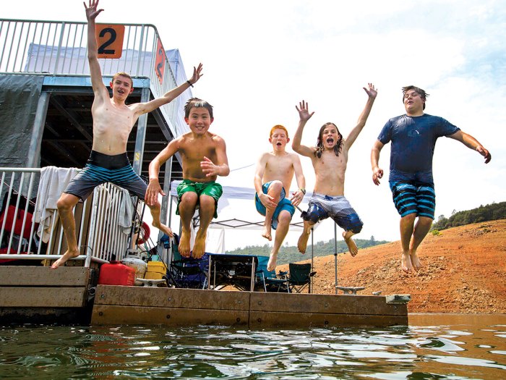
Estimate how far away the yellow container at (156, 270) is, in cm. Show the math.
Edge pixels: (145, 271), (166, 271)
Real span: about 32.3 cm
Span in the image = 166 - 145 = 21 px
Focal length: about 390 px
Distance = focal length * real span / span in the image = 390 * 32.3 / 21 = 599.9 cm
